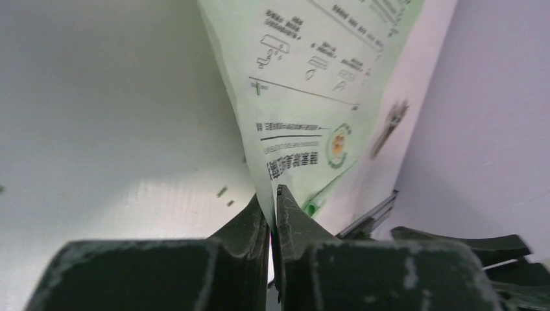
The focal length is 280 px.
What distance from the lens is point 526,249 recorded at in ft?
0.850

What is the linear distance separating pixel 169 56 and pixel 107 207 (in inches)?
2.80

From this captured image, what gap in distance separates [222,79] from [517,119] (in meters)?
0.682

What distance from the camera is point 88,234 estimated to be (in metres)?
0.117

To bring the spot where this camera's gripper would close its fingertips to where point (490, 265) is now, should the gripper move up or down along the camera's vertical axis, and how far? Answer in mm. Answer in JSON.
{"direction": "down", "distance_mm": 89}

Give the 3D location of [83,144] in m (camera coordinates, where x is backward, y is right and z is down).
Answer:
(-0.105, -0.073, -0.005)

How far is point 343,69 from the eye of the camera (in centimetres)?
22.9

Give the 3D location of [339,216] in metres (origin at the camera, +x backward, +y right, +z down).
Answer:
(-0.397, 0.090, 0.086)

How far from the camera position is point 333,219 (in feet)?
1.246

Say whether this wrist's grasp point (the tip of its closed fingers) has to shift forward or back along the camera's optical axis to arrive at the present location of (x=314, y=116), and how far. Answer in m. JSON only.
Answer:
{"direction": "forward", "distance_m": 0.077}

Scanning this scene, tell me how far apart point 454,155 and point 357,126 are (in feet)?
1.557

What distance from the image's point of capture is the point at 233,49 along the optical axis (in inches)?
5.57

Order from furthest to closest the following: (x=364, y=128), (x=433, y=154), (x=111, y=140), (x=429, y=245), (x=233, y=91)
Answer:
1. (x=433, y=154)
2. (x=364, y=128)
3. (x=233, y=91)
4. (x=111, y=140)
5. (x=429, y=245)

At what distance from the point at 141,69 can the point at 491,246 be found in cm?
33.3

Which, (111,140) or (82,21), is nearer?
(82,21)

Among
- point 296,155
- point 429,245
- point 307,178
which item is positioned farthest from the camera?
point 307,178

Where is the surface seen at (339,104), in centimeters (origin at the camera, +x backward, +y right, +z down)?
(-25.1, 5.7, -4.7)

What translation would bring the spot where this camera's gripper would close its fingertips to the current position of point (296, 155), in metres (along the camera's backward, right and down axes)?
(-0.076, 0.018, -0.019)

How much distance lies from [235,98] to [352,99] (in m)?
0.151

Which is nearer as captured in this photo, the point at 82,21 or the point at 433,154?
the point at 82,21

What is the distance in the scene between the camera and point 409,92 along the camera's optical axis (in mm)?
492

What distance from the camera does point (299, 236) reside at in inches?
3.09

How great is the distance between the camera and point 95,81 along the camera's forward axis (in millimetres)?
101

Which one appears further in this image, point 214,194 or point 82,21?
point 214,194

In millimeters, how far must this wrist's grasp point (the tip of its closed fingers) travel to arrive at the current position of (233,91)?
57

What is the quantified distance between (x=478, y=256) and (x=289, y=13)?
0.931 feet

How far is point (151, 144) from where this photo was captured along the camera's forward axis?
0.417 feet
